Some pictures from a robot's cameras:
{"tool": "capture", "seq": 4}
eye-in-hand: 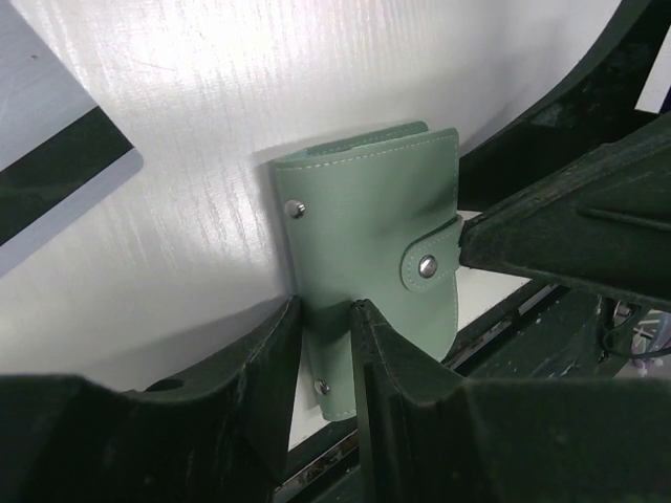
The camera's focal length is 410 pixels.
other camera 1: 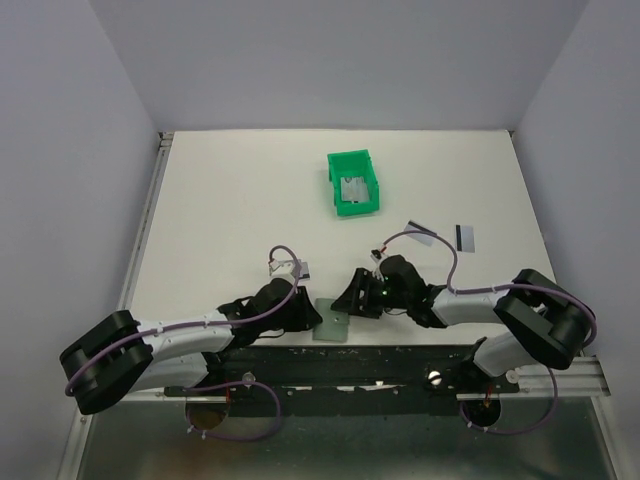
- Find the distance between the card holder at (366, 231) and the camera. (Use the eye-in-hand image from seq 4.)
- Close to 14.2cm.
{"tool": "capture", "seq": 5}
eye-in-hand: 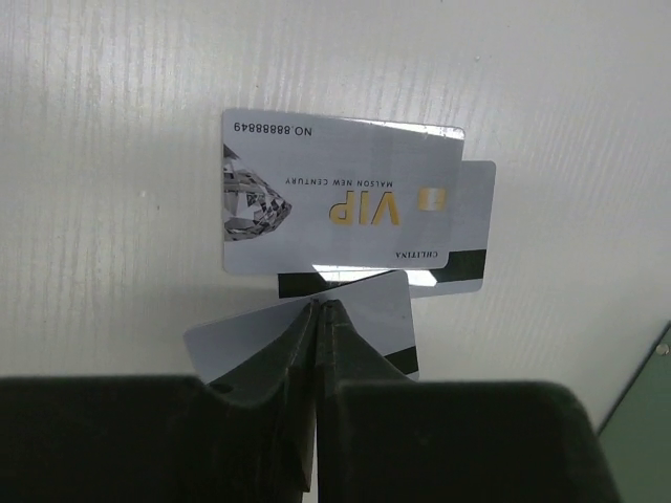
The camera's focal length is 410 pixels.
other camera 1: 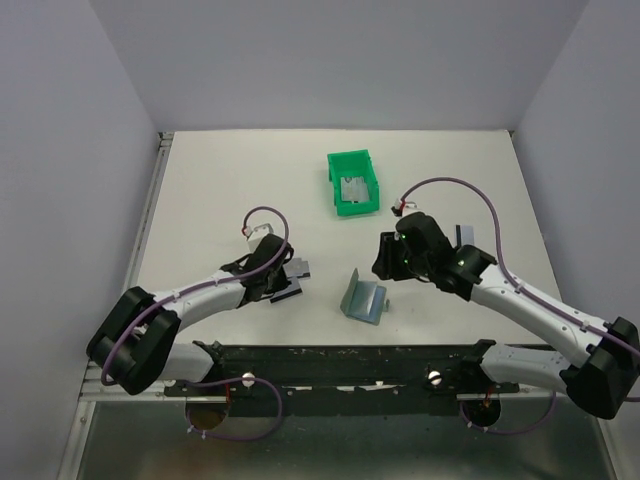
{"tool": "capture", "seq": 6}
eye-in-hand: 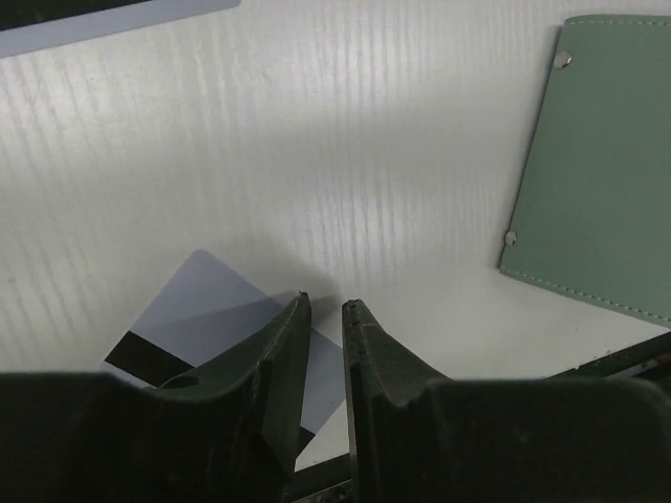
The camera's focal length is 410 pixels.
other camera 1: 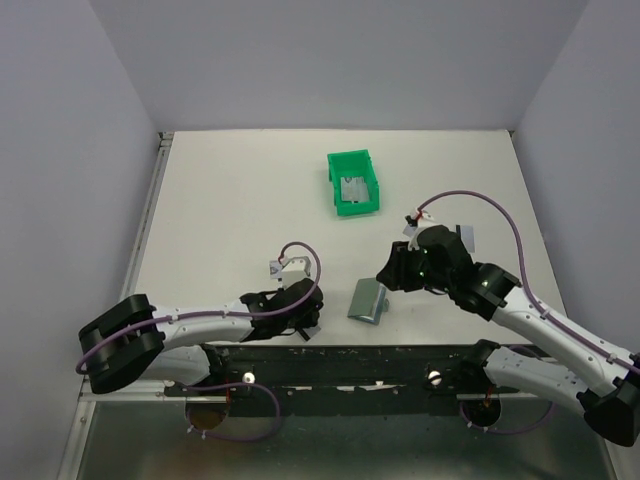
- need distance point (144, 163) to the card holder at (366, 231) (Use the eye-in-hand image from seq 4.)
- My estimate is 7.2cm.
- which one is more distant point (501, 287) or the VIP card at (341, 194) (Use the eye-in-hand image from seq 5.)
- Point (501, 287) is further.
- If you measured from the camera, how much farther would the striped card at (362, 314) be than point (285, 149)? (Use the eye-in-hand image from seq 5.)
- I'd say 2.6cm.
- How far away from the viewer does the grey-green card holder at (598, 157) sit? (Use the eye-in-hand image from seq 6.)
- Approximately 15.5cm.
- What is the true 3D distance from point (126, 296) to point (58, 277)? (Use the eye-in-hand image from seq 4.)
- ~1.8cm
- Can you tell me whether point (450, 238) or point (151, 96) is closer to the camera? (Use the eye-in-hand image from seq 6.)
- That's point (151, 96).
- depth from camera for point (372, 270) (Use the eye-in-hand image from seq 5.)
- I'd estimate 15.4cm.
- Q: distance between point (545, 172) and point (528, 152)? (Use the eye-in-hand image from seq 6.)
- I'd say 1.2cm.
